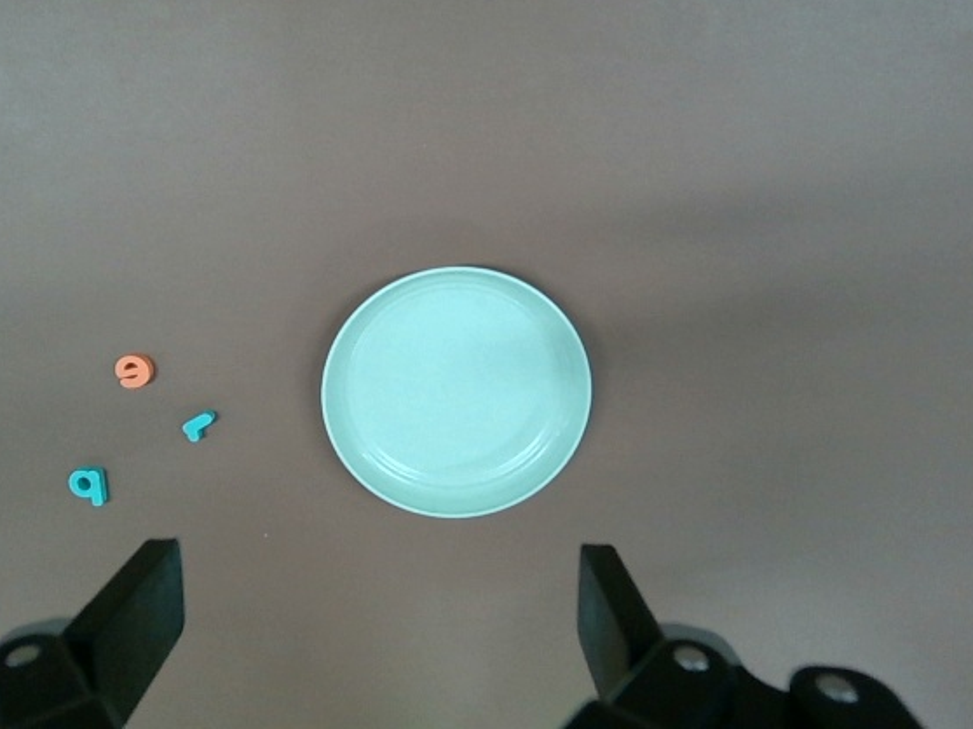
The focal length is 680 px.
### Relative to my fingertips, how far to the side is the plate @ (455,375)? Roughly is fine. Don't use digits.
right three centimetres

